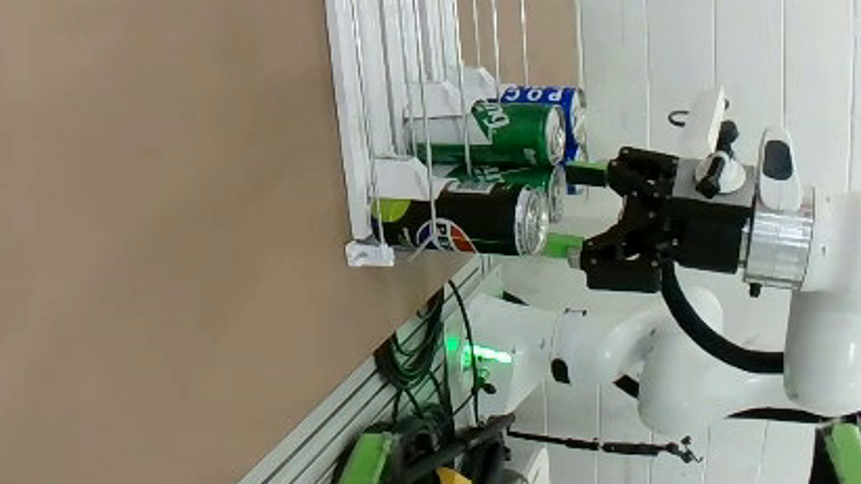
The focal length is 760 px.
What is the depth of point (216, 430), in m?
0.458
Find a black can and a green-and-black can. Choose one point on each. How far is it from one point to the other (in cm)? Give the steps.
Black can: pixel (495, 218), depth ≈ 56.1 cm
Green-and-black can: pixel (510, 135), depth ≈ 62.3 cm
Offset in the image plane ≈ 6.9 cm
Depth offset = 62.3 - 56.1 = 6.2 cm
Distance = √(offset in the image plane² + depth offset²) = √(6.9² + 6.2²) = 9.3 cm
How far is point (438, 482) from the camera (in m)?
1.056
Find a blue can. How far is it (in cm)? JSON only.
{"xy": [562, 95], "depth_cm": 67.7}
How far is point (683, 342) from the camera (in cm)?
102.3
